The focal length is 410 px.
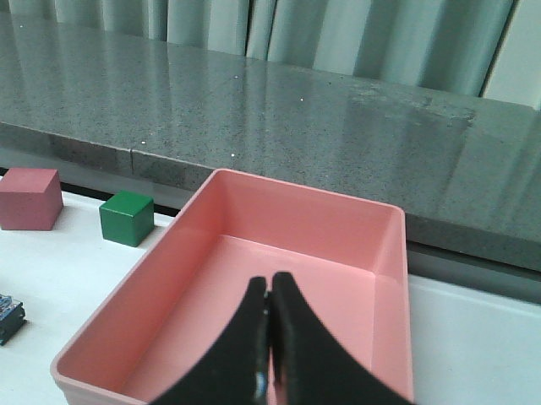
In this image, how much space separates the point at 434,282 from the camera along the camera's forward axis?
53.5 cm

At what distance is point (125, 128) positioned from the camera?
61.1 cm

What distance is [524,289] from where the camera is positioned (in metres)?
0.517

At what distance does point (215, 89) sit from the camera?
2.611 feet

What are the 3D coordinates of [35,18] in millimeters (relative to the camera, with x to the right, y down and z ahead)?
(-629, -465, 1102)

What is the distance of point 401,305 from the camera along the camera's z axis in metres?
0.376

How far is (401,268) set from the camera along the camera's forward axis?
414 mm

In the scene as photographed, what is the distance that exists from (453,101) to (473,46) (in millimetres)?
130

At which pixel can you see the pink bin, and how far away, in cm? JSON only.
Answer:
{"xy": [170, 279], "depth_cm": 42.7}

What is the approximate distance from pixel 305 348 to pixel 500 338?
477 mm

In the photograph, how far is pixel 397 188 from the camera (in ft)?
1.796

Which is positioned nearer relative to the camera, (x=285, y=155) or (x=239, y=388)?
(x=239, y=388)

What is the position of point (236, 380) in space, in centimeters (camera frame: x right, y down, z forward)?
(-0.6, 3.0, 6.7)

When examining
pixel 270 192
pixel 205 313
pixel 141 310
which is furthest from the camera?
pixel 270 192

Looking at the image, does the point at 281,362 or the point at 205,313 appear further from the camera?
the point at 205,313

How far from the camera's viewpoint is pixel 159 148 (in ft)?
1.857

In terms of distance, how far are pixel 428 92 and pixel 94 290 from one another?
795mm

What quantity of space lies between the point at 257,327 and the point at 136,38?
1093mm
